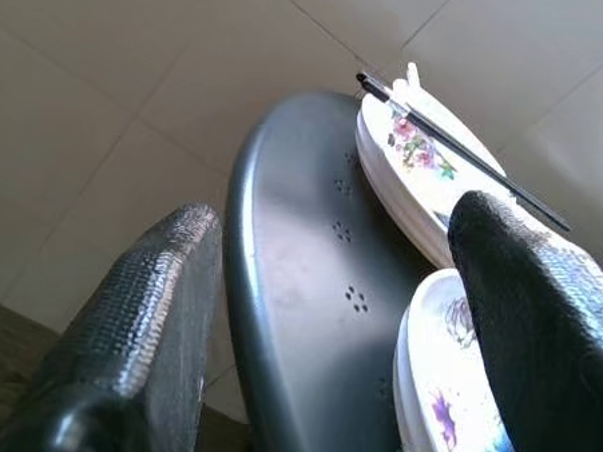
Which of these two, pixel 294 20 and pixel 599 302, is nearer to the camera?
pixel 599 302

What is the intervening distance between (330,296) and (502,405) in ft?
0.641

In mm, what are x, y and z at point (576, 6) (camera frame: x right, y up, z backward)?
(297, 237, -568)

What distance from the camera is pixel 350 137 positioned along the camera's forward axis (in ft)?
1.470

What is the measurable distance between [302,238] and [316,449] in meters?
0.121

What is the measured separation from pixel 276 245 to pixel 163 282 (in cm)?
20.3

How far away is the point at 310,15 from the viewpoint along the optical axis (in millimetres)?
575

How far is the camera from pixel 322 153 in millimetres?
389

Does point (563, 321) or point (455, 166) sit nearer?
point (563, 321)

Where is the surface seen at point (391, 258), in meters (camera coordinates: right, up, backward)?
(0.057, -0.021, -0.350)

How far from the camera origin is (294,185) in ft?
1.085

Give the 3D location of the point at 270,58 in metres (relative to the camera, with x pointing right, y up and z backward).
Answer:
(-0.036, 0.193, -0.608)

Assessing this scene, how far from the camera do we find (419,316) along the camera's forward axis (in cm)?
26.2

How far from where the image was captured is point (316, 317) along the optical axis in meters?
0.255

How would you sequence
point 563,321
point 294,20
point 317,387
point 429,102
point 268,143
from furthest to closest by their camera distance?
point 294,20 > point 429,102 > point 268,143 > point 317,387 > point 563,321

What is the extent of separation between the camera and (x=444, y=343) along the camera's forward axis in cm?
28.8

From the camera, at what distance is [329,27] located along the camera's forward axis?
0.584m

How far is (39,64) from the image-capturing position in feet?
2.042

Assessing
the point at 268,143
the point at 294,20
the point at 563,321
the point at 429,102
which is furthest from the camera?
the point at 294,20

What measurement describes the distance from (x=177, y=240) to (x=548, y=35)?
62.5cm

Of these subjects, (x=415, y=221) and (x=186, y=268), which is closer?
(x=186, y=268)

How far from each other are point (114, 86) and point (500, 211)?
62.7 centimetres

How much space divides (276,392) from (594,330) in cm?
15.8
